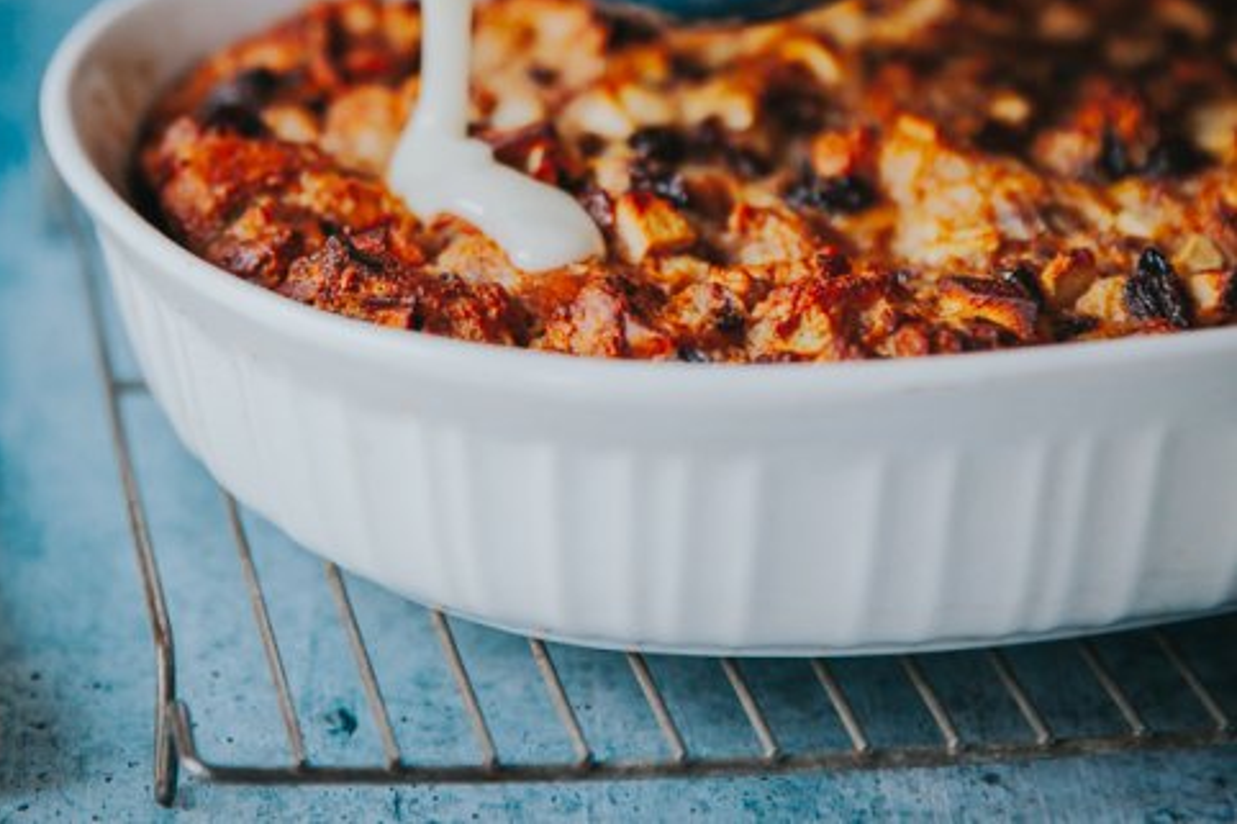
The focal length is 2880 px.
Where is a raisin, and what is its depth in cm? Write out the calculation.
Position in the image: (1158, 291)
Edges: (1138, 260), (1181, 327)
Apparent size = sqrt((1181 - 1138)^2 + (327 - 260)^2) = 80 px
Real size ≈ 1.2 cm
Distance = focal length * real size / apparent size = 2880 * 1.2 / 80 = 43.2 cm
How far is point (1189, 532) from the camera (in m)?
0.417
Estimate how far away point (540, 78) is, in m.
0.519
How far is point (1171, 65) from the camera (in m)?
0.520
